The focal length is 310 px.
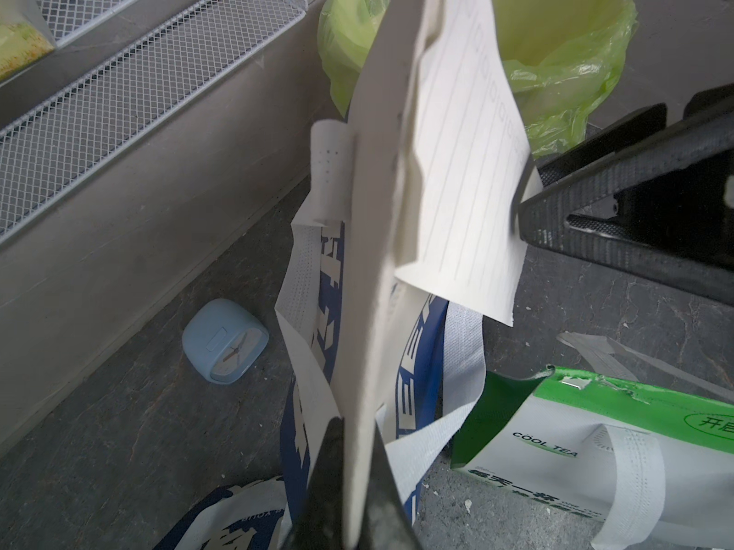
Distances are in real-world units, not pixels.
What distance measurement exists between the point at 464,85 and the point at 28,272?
1.738 feet

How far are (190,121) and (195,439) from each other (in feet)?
1.37

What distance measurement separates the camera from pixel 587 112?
0.918ft

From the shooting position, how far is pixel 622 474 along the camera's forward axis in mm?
192

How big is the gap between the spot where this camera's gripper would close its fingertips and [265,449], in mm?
396

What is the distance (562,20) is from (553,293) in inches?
12.79

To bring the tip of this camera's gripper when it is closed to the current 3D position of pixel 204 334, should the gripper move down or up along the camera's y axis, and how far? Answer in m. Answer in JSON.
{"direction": "down", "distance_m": 0.025}

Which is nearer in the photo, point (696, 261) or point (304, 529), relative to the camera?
point (304, 529)

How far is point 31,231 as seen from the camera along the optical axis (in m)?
0.34

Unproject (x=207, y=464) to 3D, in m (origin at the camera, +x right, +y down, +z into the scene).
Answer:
(-0.221, 0.243, 0.422)

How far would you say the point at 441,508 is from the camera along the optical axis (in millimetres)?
389

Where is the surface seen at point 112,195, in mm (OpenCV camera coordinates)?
(-333, -97, 382)

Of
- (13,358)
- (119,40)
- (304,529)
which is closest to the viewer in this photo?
(304,529)

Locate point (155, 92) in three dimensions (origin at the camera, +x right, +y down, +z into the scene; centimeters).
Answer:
(-20.8, -16.8, 28.5)

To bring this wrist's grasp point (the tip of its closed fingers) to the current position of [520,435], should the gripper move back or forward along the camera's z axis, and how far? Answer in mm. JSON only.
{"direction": "forward", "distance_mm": 143}

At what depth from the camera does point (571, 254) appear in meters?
0.12

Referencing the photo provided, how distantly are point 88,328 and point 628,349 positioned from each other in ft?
2.60

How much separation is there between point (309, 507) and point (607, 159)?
133 mm

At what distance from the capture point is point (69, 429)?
451mm

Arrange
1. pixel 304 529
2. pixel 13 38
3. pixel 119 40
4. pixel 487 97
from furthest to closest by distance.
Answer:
pixel 119 40, pixel 13 38, pixel 487 97, pixel 304 529

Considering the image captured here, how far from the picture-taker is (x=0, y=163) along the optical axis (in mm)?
261

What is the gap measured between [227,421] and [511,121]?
483 millimetres

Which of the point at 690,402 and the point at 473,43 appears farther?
the point at 690,402

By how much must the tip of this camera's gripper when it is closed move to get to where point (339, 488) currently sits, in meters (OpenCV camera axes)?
(-0.001, -0.006, -0.032)

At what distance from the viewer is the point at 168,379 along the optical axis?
467 millimetres

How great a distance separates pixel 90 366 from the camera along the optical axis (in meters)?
0.48

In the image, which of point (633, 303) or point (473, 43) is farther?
point (633, 303)
